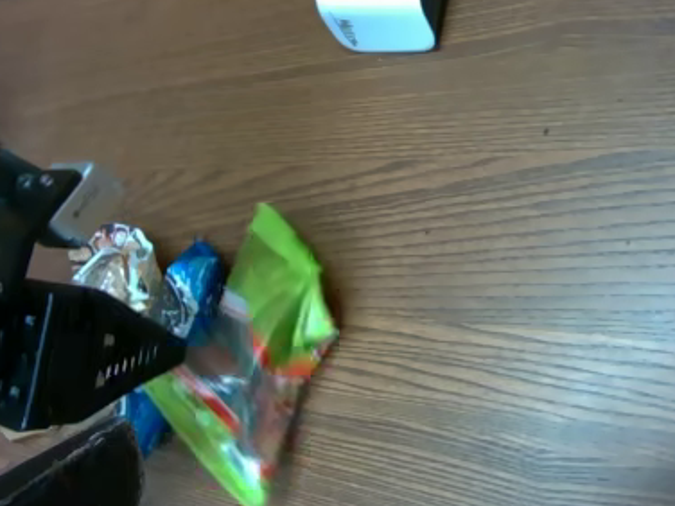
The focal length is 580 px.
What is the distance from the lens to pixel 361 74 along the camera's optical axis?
1.583 feet

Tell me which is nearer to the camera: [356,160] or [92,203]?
[92,203]

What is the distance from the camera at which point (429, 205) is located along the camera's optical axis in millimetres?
424

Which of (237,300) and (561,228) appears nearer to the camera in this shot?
(561,228)

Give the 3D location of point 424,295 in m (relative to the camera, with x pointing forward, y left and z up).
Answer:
(0.411, -0.063, -0.030)

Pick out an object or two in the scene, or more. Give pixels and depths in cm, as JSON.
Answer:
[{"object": "bag", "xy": [252, 363], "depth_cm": 42.7}]

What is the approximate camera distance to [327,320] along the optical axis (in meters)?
0.422

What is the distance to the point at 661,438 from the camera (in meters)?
0.315

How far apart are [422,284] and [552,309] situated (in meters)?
0.094

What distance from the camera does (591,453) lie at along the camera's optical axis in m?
0.333

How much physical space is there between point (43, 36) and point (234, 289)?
483 mm

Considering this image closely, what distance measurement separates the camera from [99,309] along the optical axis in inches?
12.40

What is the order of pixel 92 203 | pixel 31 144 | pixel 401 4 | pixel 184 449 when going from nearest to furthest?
pixel 92 203 < pixel 401 4 < pixel 184 449 < pixel 31 144

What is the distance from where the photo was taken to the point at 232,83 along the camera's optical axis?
22.04 inches

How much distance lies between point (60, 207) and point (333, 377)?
0.711 ft

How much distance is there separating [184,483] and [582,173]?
0.388 m

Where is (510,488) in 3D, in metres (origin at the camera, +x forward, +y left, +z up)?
(0.354, -0.108, -0.147)

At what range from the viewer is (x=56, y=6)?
74.6cm
